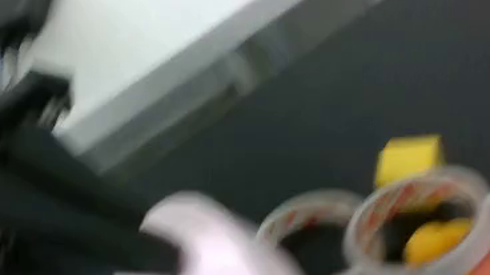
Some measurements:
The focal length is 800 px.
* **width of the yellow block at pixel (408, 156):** 4.4 cm
